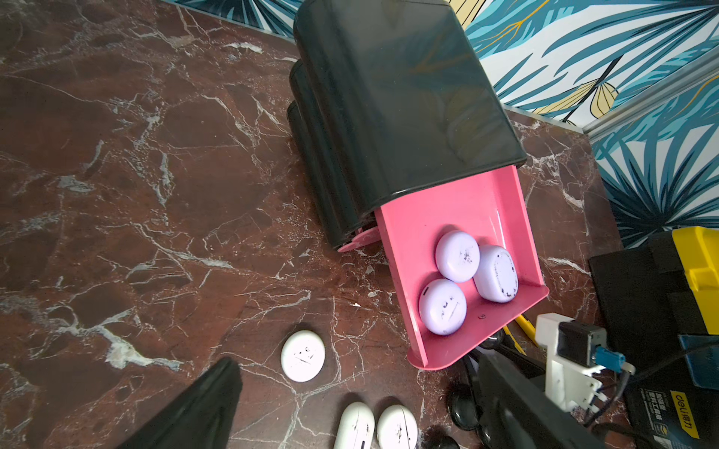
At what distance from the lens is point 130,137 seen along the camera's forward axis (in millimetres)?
310

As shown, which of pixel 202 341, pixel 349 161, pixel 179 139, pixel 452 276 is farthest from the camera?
pixel 179 139

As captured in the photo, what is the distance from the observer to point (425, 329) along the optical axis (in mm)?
244

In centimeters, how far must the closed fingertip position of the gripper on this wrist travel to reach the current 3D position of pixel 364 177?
13.9

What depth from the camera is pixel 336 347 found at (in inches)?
12.44

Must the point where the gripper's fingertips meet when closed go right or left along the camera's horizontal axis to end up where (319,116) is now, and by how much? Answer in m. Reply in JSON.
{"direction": "left", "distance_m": 0.040}

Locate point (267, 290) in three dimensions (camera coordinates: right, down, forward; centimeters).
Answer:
(-11.2, 7.8, 30.9)

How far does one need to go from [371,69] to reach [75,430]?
1.312ft

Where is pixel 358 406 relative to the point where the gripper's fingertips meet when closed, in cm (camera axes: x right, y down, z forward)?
(-0.1, 14.6, 19.4)

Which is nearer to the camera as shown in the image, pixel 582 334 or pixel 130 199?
pixel 582 334

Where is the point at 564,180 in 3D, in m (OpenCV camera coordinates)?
(0.468, -0.092, 0.573)

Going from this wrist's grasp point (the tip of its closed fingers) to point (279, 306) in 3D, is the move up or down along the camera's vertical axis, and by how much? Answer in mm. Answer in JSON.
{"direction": "down", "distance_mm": 45}

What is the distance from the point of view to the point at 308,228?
34.9cm

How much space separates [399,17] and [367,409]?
393mm

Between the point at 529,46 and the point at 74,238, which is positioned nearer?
the point at 74,238

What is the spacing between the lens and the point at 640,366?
42.3cm

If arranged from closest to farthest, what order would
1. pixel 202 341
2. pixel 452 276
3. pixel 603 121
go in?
pixel 452 276
pixel 202 341
pixel 603 121

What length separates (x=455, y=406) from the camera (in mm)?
325

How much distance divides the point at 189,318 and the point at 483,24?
622 millimetres

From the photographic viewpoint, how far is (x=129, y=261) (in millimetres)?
274

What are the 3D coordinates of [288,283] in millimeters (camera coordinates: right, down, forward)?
(-89, 71, 320)

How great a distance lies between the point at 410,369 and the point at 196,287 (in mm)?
283

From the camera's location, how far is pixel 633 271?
1.445 feet

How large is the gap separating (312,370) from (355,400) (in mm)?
71

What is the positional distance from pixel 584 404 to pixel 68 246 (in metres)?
0.532

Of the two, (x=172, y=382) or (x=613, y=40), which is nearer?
(x=172, y=382)

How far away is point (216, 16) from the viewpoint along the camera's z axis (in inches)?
16.35
